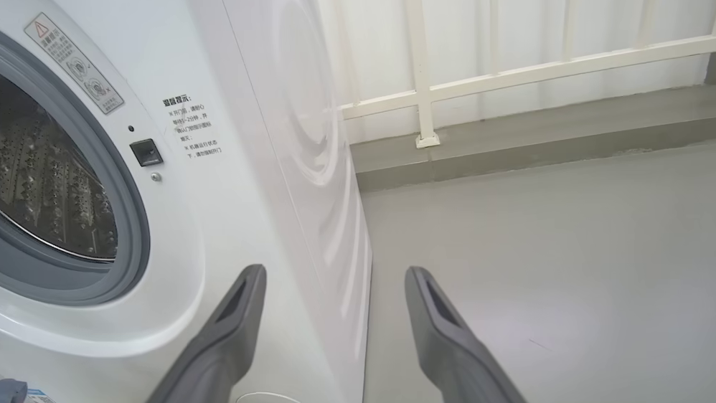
Looking at the surface at column 187, row 222 and the surface at column 338, row 223, what sits nearer the lens is the surface at column 187, row 222.
The distance from the camera to the surface at column 679, row 242 exceeds that to the surface at column 138, row 327 by 27.2 cm.
Relative to the camera, the surface at column 206, row 133 sits at a depth of 25.4 cm.
The depth at the surface at column 705, row 82 is 108.3 cm.
The distance between the camera and the surface at column 318, row 368 comes out to 39.5 cm.
The 3D distance between the surface at column 338, row 223 and the surface at column 206, row 133 comes to 28.0 cm.
As the crow flies, the surface at column 187, row 222 to the surface at column 705, row 82 is 144.9 cm.
In the real scene, the surface at column 138, row 327 and the surface at column 679, row 242 are separated by 91.0 cm, point to point.
